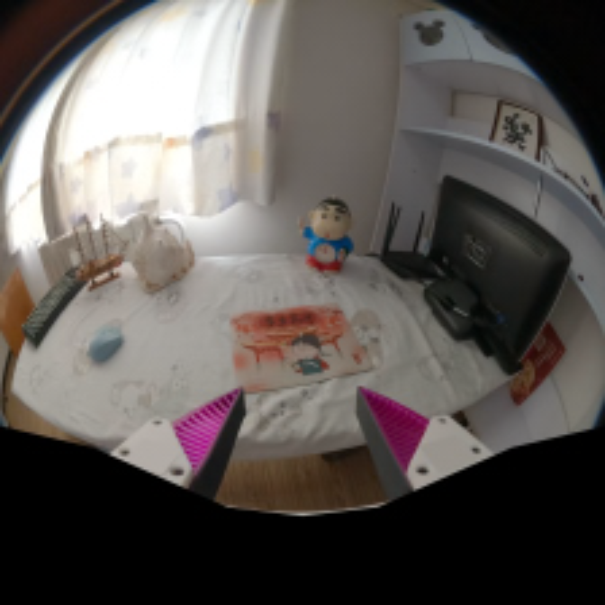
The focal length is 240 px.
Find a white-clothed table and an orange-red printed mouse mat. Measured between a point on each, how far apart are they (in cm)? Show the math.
White-clothed table: pixel (406, 365), depth ≈ 45.6 cm
Orange-red printed mouse mat: pixel (293, 336), depth ≈ 49.3 cm
Difference in the image plane ≈ 25.0 cm
Depth difference = 49.3 − 45.6 = 3.7 cm
Distance = √(difference in the image plane² + depth difference²) = √(25.0² + 3.7²) = 25.3 cm
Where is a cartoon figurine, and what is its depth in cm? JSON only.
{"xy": [328, 236], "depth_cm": 62.2}
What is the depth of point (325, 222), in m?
0.601
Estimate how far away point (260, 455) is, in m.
0.313
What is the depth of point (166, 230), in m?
0.559
